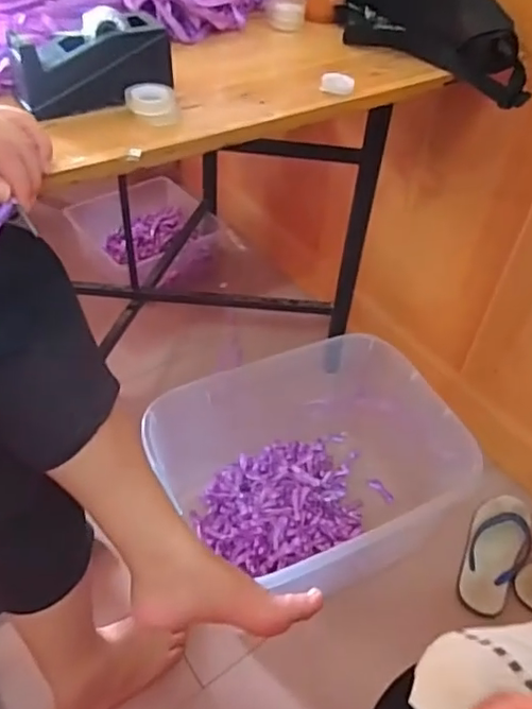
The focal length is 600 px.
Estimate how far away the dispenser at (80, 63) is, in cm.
58.2
